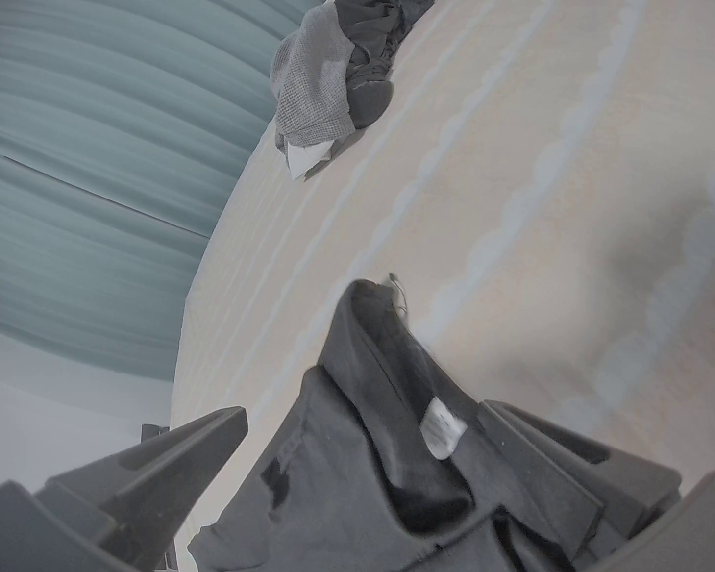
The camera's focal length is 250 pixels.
Input: How much distance separates the camera from pixel column 258, row 395 in m?
Output: 0.249
Input: Distance of pixel column 377, row 395 from the lens in m?
Output: 0.113
Input: How far does pixel column 207, row 425 lie from the point of view of this shot in m?
Output: 0.071
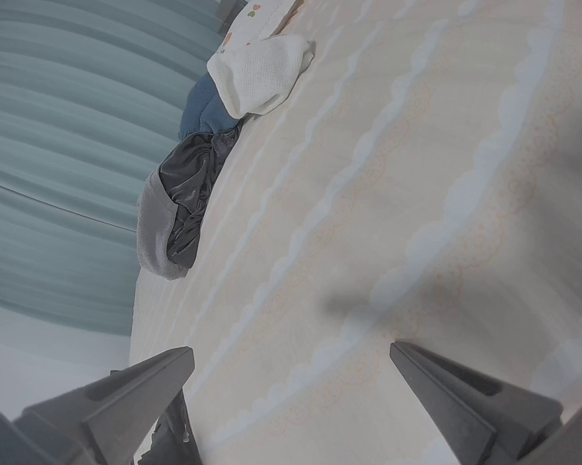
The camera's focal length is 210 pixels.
Input: How much distance separates the camera from pixel column 296, row 404 in m?
Output: 0.118
Input: Distance of pixel column 393, row 410 from the lens in m?
Output: 0.078
Input: How far does pixel column 192, row 149 lie from the point of view of this shot in m?
Output: 0.360
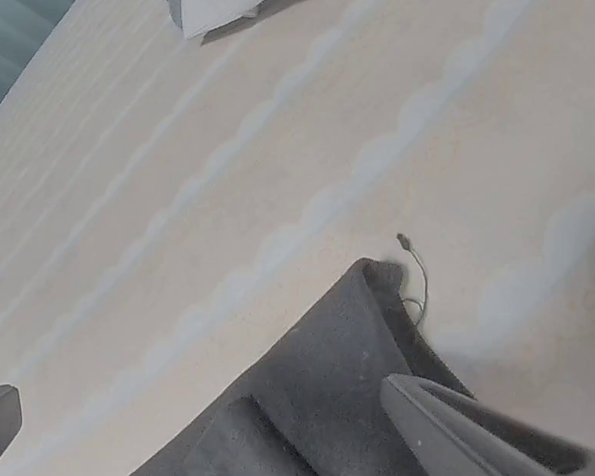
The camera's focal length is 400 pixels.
Input: How much distance separates the camera from pixel column 72, row 13 in m?
Output: 0.799
Input: Distance of pixel column 53, row 109 from the lens in m?
Output: 0.486
Input: How far does pixel column 534, row 58 lie from the point of view of this shot in m?
Output: 0.141
